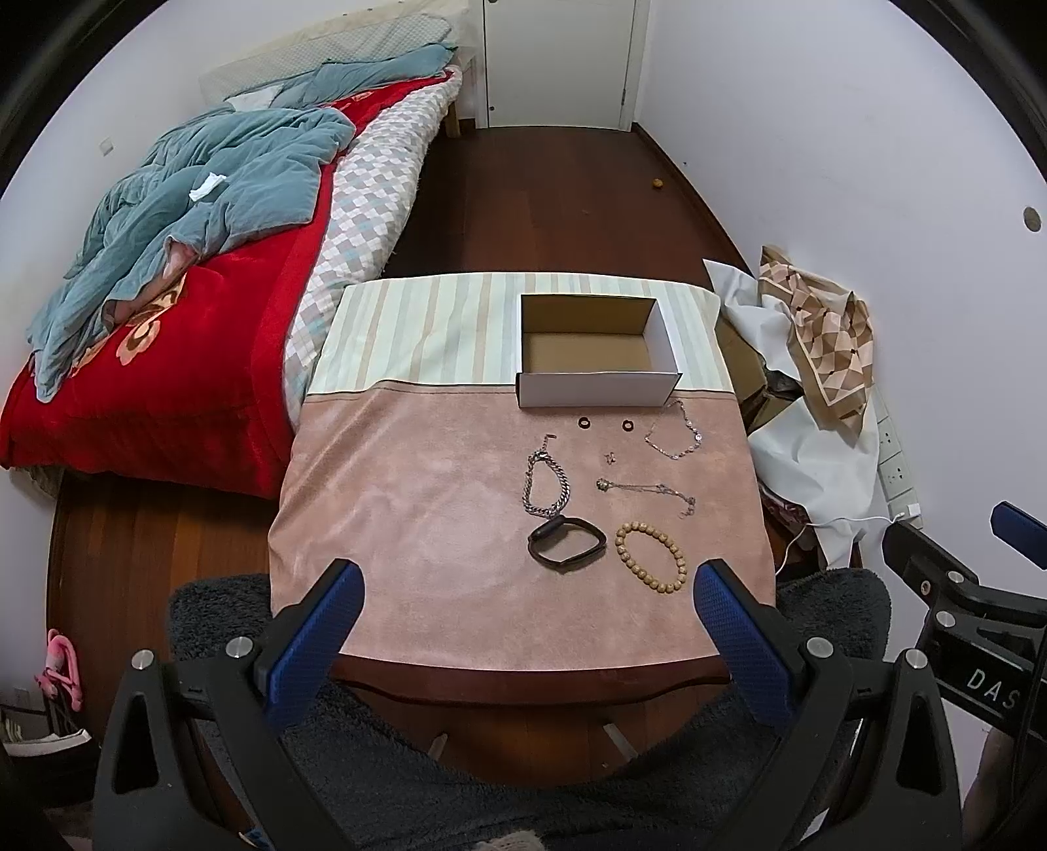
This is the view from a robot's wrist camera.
What is the camera-frame offset (left/right, up/down, forward/back) of the black wristband seen at [557, 521] relative to the cardboard box seen at [587, 349]? Report lengths in inches. 1.9 to the left / 7.9 down / 4.4 back
Can you confirm whether the black wristband is narrower than 1.1 inches? Reply YES or NO. NO.
